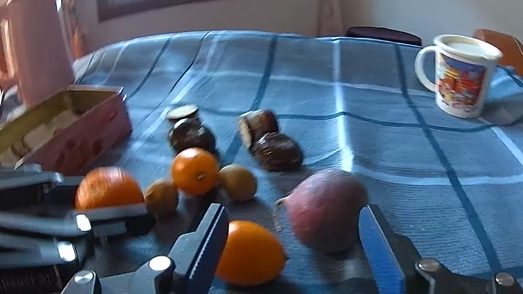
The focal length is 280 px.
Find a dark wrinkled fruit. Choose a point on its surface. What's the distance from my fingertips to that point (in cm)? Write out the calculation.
Where the fingertips would meet: at (294, 213), depth ≈ 12.9 cm
Dark wrinkled fruit: at (278, 151), depth ≈ 21.8 cm
Forward = object depth - fingertip depth = 21.8 - 12.9 = 8.9 cm
Right of the fingertips ≈ -1.2 cm
Down from the fingertips ≈ -2.6 cm
Distance = √(forward² + right² + down²) = √(8.9² + (-1.2)² + (-2.6)²) = 9.3 cm
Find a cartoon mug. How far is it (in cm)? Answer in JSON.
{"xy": [464, 60], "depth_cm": 28.3}
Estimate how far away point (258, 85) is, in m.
0.380
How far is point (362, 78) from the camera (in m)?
0.400
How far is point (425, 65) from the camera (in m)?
0.376
